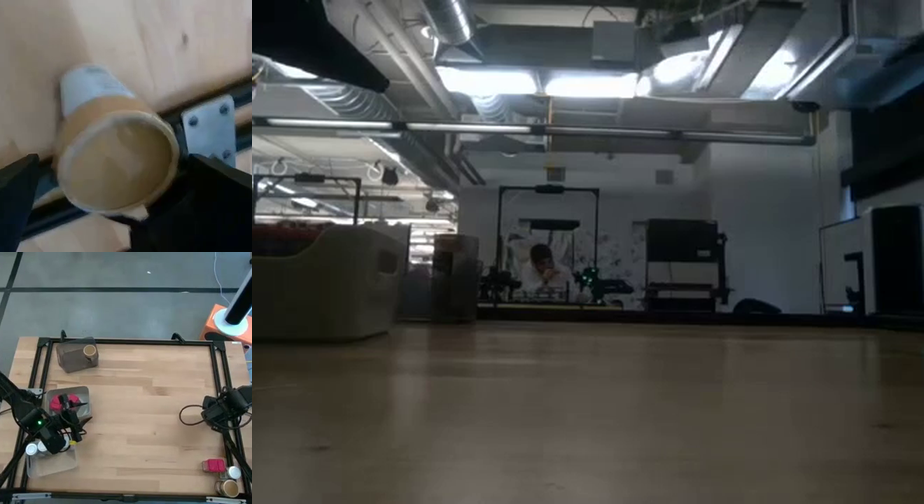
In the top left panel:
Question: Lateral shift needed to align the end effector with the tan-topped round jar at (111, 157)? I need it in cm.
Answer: Approximately 0.3 cm to the left.

